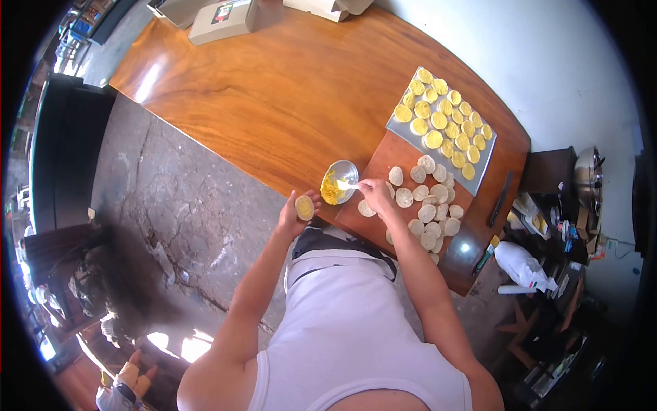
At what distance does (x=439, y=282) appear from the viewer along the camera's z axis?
14.18 inches

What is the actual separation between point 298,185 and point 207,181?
109.6 cm

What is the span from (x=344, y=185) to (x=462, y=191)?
46.5 cm

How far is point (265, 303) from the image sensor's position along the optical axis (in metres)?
0.417

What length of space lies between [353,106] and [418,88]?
0.272m

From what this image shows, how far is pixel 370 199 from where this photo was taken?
52.3 cm

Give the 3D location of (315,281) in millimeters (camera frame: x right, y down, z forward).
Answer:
(-26, 156, 405)

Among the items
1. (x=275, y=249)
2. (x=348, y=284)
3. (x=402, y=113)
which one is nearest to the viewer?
(x=348, y=284)

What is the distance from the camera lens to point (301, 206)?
0.587 meters

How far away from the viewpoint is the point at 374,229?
2.109ft

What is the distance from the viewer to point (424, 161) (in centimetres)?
63.7

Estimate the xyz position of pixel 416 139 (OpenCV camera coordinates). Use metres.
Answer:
(0.313, -0.228, 0.674)

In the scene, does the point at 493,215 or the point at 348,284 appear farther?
the point at 493,215

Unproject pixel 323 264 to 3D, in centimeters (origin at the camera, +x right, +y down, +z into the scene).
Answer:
(-1.0, 14.2, 47.7)

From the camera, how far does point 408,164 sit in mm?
647

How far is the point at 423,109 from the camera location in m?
0.646

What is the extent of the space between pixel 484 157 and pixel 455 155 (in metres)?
0.169

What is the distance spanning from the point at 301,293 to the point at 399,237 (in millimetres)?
249

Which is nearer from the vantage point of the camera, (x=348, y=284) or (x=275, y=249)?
(x=348, y=284)

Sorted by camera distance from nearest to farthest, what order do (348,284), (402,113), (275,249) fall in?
(348,284) < (275,249) < (402,113)

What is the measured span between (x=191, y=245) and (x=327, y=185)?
142.4 cm

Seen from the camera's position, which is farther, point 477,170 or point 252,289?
point 477,170

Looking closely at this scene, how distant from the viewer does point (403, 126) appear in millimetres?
662
